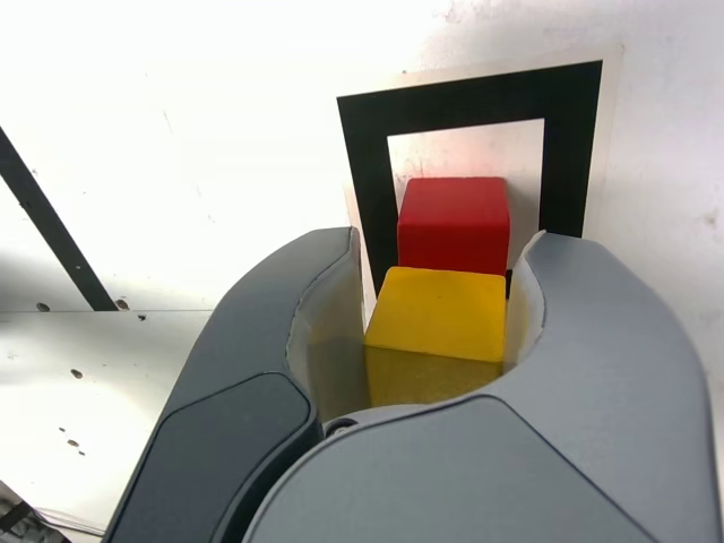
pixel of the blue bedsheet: not in the image
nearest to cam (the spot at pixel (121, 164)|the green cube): not found
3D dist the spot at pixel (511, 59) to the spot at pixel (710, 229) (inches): 4.3
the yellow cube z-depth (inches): 5.1
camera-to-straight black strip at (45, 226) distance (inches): 9.8
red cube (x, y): (453, 222)
